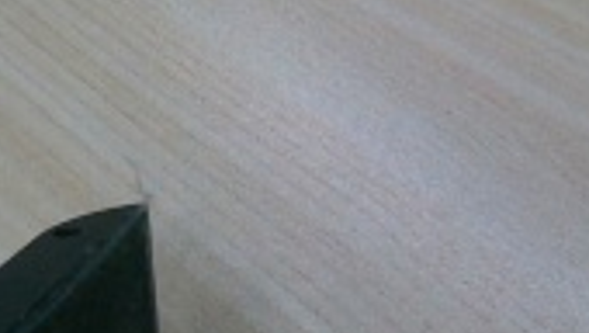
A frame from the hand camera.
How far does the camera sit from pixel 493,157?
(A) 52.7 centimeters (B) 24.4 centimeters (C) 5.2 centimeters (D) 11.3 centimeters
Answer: (D)
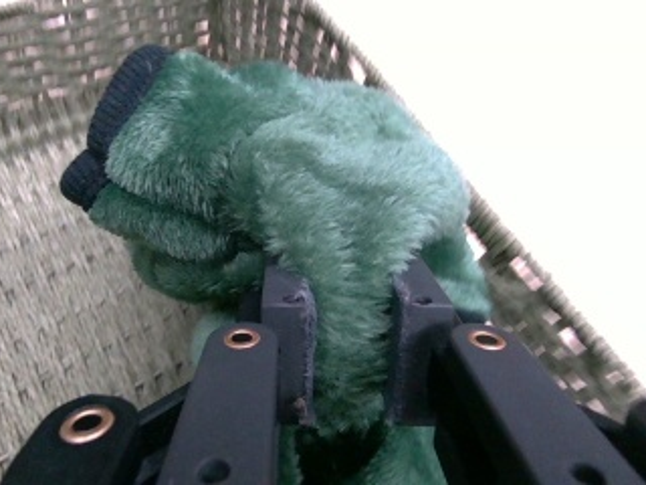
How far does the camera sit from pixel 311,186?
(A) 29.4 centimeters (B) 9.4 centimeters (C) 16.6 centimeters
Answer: (B)
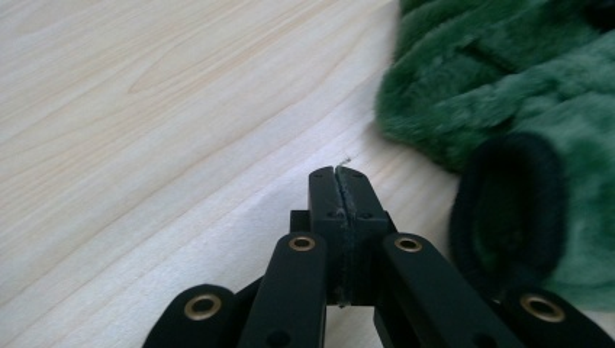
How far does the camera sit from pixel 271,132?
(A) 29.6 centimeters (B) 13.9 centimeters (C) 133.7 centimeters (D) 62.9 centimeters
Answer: (B)
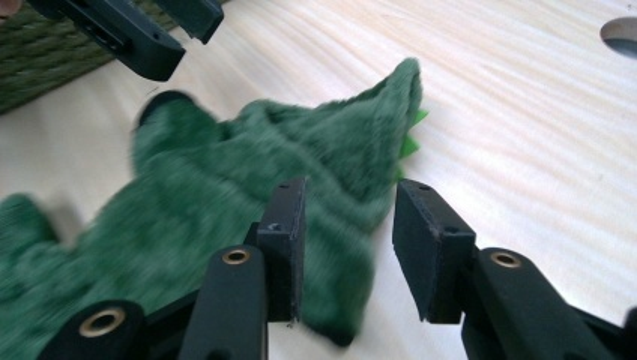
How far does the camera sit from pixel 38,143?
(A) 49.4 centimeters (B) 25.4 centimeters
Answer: (B)
